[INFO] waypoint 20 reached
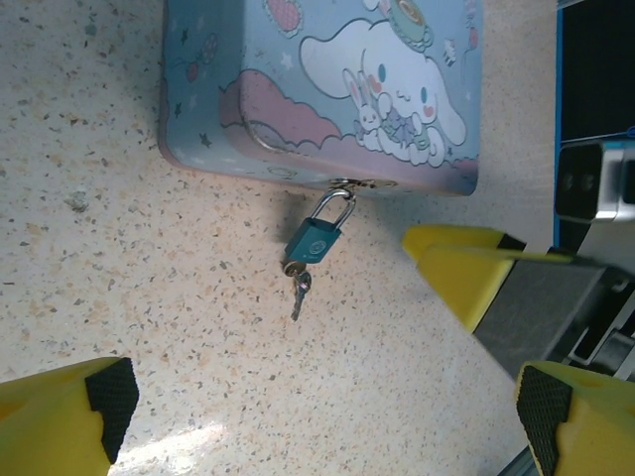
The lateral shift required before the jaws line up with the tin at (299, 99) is 9 millimeters left.
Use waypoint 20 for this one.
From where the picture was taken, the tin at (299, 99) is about 139 millimeters away.
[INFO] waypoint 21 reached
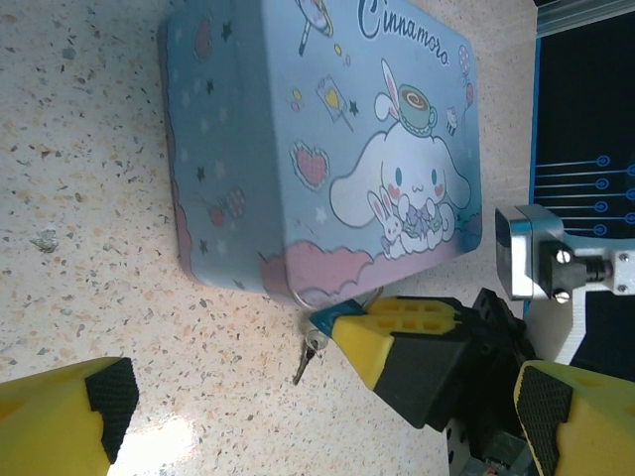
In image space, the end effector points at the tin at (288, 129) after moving up.
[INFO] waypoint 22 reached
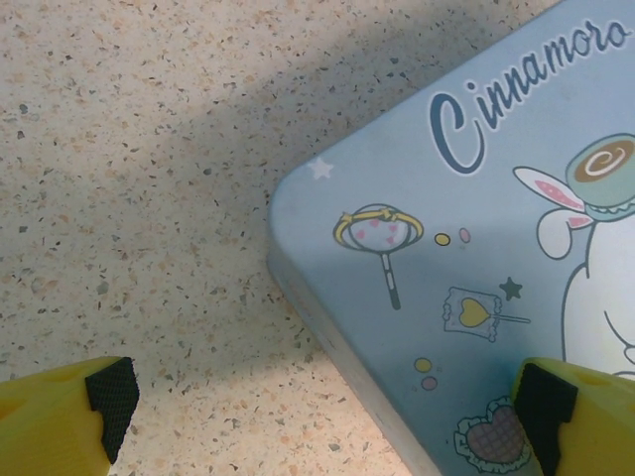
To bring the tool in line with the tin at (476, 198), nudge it right.
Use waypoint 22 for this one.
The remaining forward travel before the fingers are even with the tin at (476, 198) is 26 millimeters.
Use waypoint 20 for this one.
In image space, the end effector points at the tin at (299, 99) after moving up.
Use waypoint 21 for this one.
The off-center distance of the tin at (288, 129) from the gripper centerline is 12 millimeters left.
